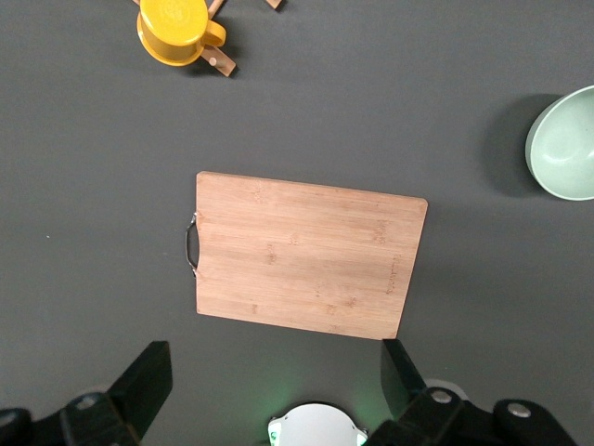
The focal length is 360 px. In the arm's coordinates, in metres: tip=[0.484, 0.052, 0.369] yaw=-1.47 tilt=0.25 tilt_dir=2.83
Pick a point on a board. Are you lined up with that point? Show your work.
Board: at (302, 255)
Spot straight below the gripper: (319, 189)
Gap right in the picture ≈ -0.025 m
Gap up in the picture ≈ -0.102 m
Picture right, in the arm's axes = (cos(yaw), sin(yaw)) = (cos(-1.47), sin(-1.47)) = (0.101, -0.995)
Picture up, in the arm's axes = (-sin(yaw), cos(yaw)) = (0.995, 0.101)
Move = gap right * picture right + gap up * picture up = -0.025 * (0.101, -0.995) + (-0.102) * (0.995, 0.101) = (-0.104, 0.015) m
New position = tip + move = (0.484, 0.052) + (-0.104, 0.015) = (0.380, 0.067) m
Distance to move = sqrt((-0.104)^2 + 0.015^2) = 0.105 m
Lined up (within 0.02 m)? 0.105 >= 0.02, so no
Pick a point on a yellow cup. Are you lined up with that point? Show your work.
Yellow cup: at (176, 28)
Spot straight below the gripper: (319, 189)
Gap right in the picture ≈ -0.140 m
Gap up in the picture ≈ 0.191 m
Picture right, in the arm's axes = (cos(yaw), sin(yaw)) = (cos(-1.47), sin(-1.47)) = (0.101, -0.995)
Picture up, in the arm's axes = (-sin(yaw), cos(yaw)) = (0.995, 0.101)
Move = gap right * picture right + gap up * picture up = -0.140 * (0.101, -0.995) + 0.191 * (0.995, 0.101) = (0.176, 0.159) m
New position = tip + move = (0.484, 0.052) + (0.176, 0.159) = (0.660, 0.211) m
Distance to move = sqrt(0.176^2 + 0.159^2) = 0.237 m
Lined up (within 0.02 m)? 0.237 >= 0.02, so no
